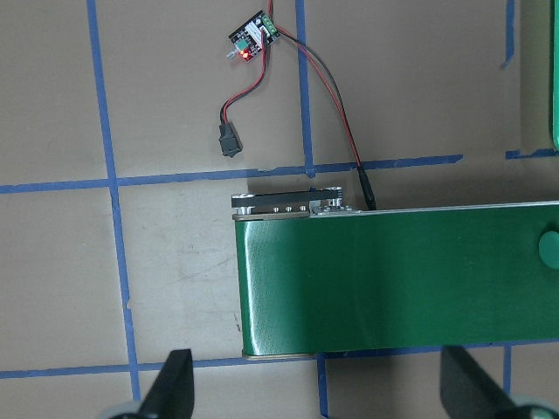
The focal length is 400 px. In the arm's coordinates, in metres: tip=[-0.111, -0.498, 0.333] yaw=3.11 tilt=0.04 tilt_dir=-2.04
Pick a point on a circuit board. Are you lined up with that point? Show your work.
Circuit board: pixel (245, 38)
Spot straight below the gripper: (292, 245)
Error right in the picture ≈ -0.046 m
Error up in the picture ≈ 0.232 m
Picture right, in the arm's axes = (cos(yaw), sin(yaw)) = (cos(3.11), sin(3.11)) = (-1.000, 0.032)
Picture up, in the arm's axes = (-sin(yaw), cos(yaw)) = (-0.032, -1.000)
Move = error right × picture right + error up × picture up = -0.046 × (-1.000, 0.032) + 0.232 × (-0.032, -1.000) = (0.039, -0.233) m
Target = tip + move = (-0.111, -0.498) + (0.039, -0.233) = (-0.072, -0.731) m
Distance to move = √(0.039² + (-0.233)²) = 0.236 m
Lined up (within 0.02 m)? 0.236 ≥ 0.02, so no
